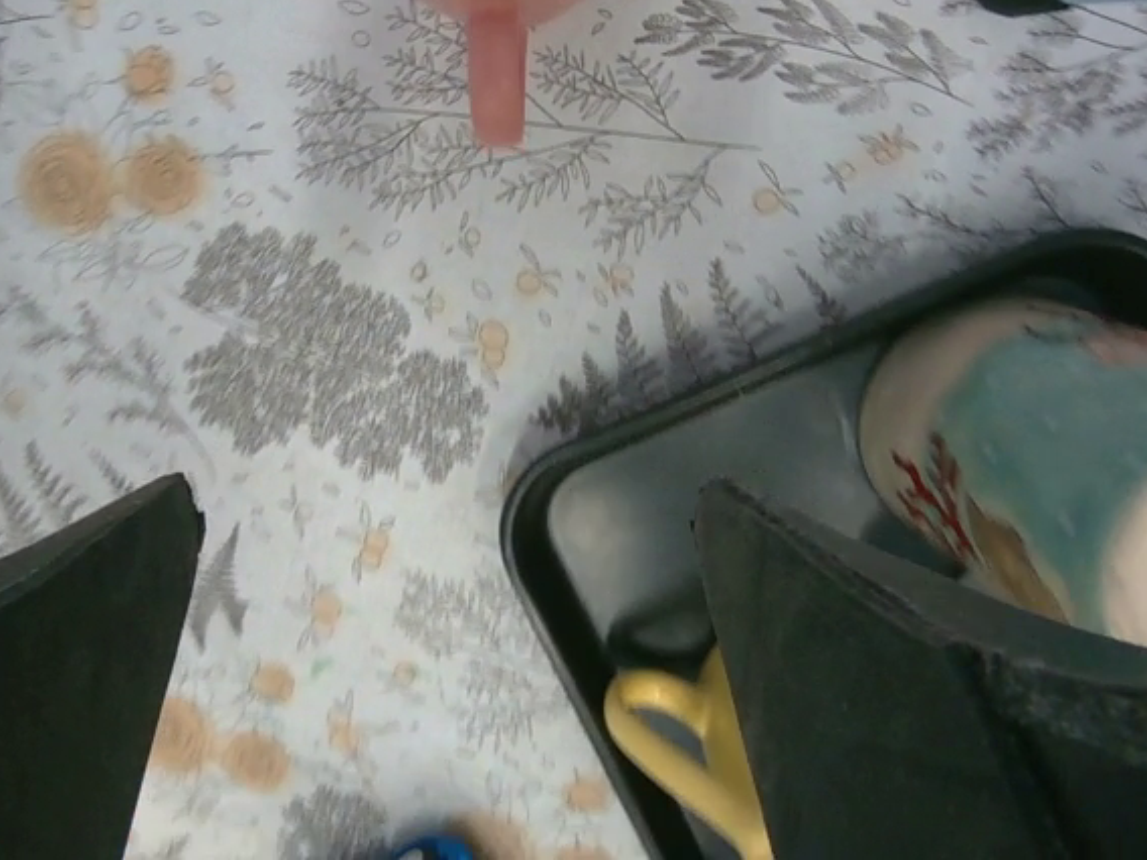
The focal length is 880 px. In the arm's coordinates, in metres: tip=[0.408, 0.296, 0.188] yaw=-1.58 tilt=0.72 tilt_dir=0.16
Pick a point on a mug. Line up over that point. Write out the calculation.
Mug: pixel (715, 790)
Spot straight below the gripper: (522, 353)
Gap right in the picture ≈ 0.066 m
Gap up in the picture ≈ -0.125 m
Picture right, in the arm's axes = (cos(yaw), sin(yaw)) = (cos(-1.58), sin(-1.58)) = (-0.009, -1.000)
Picture up, in the arm's axes = (-sin(yaw), cos(yaw)) = (1.000, -0.009)
Move = gap right · picture right + gap up · picture up = 0.066 · (-0.009, -1.000) + (-0.125) · (1.000, -0.009) = (-0.126, -0.065) m
New position = tip + move = (0.408, 0.296) + (-0.126, -0.065) = (0.282, 0.231) m
Length of the move = √((-0.126)² + (-0.065)²) = 0.142 m
Lined up to begin with (within 0.02 m)? 0.142 ≥ 0.02, so no
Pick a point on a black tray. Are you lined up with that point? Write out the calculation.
Black tray: pixel (598, 546)
Spot straight below the gripper: (522, 353)
Gap right in the picture ≈ 0.031 m
Gap up in the picture ≈ -0.075 m
Picture right, in the arm's axes = (cos(yaw), sin(yaw)) = (cos(-1.58), sin(-1.58)) = (-0.009, -1.000)
Picture up, in the arm's axes = (-sin(yaw), cos(yaw)) = (1.000, -0.009)
Move = gap right · picture right + gap up · picture up = 0.031 · (-0.009, -1.000) + (-0.075) · (1.000, -0.009) = (-0.075, -0.030) m
New position = tip + move = (0.408, 0.296) + (-0.075, -0.030) = (0.333, 0.266) m
Length of the move = √((-0.075)² + (-0.030)²) = 0.081 m
Lined up (within 0.02 m)? 0.081 ≥ 0.02, so no
